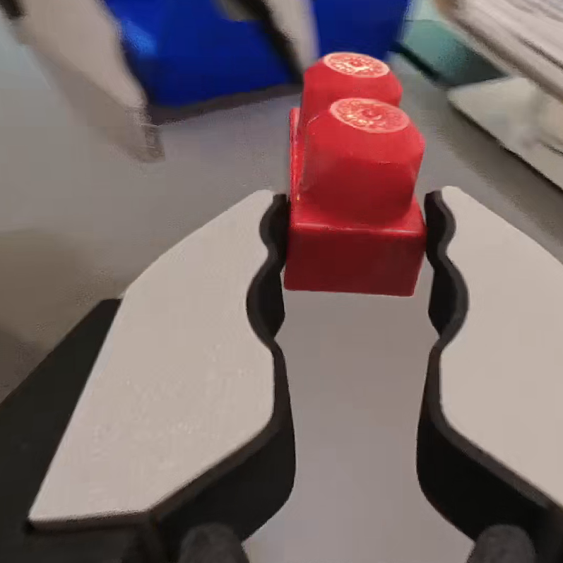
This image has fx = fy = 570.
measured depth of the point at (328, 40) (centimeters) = 52
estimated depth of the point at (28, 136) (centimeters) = 43
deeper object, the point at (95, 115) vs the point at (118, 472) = point at (95, 115)
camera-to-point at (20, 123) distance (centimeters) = 44
